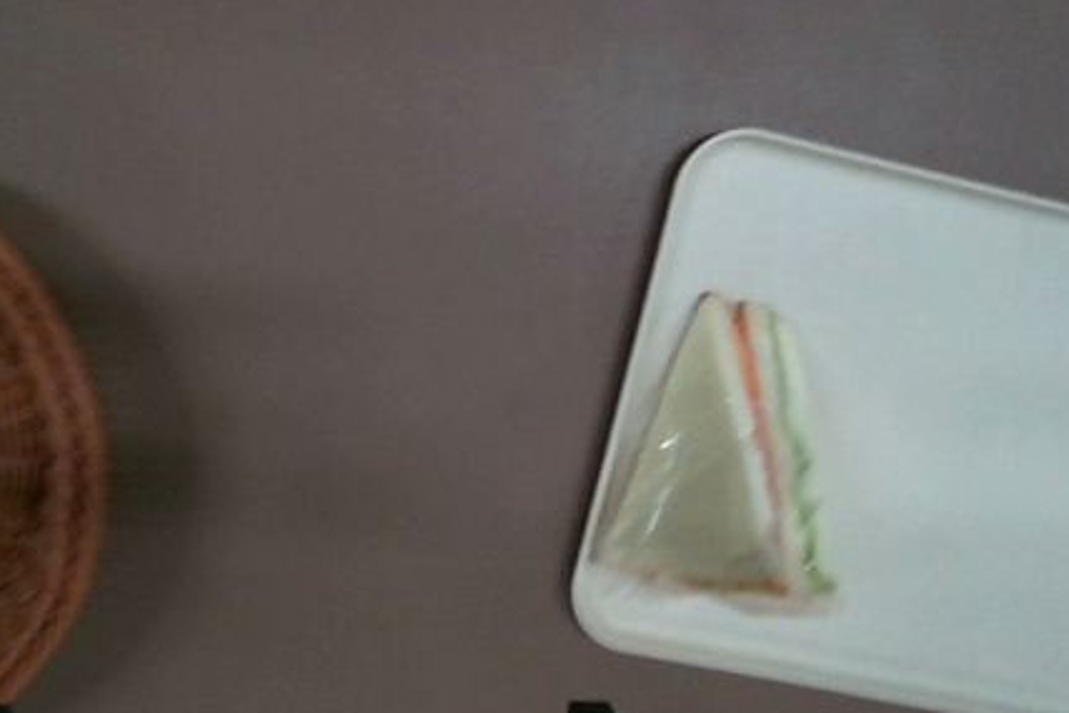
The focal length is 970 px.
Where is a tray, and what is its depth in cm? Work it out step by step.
Position in the image: (1020, 436)
Edges: (889, 700), (986, 189)
Size in the image = √((986 − 889)² + (700 − 189)²) = 520 px
True size ≈ 26.5 cm
Depth = focal length × true size / size in the image = 970 × 26.5 / 520 = 49.4 cm
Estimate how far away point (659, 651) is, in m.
0.491
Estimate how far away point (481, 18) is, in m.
0.457
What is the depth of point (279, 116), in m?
0.458
